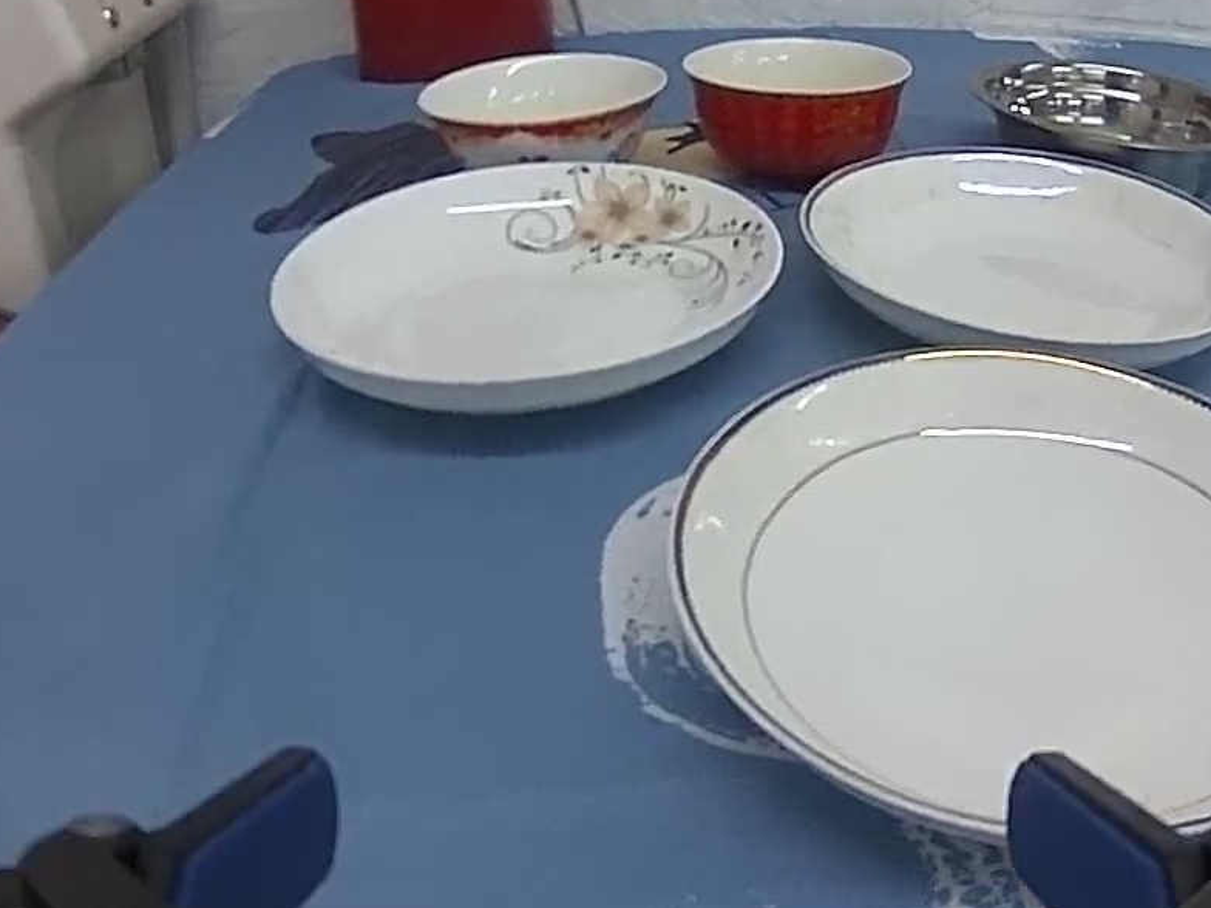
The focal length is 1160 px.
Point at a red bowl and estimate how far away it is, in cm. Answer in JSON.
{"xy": [797, 105], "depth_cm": 47.4}
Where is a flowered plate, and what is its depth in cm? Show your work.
Position in the image: (527, 287)
Edges: (272, 317), (783, 242)
Span in the image = √((783 - 272)² + (317 - 242)²) = 516 px
True span ≈ 17.8 cm
Distance = focal length · true span / span in the image = 1160 · 17.8 / 516 = 40.0 cm
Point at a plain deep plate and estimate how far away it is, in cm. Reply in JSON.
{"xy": [1037, 257], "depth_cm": 44.4}
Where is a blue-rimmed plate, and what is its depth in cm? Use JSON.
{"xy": [1029, 581], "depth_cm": 28.1}
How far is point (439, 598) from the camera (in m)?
0.293
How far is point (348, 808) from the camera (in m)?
0.236
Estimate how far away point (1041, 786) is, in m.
0.126
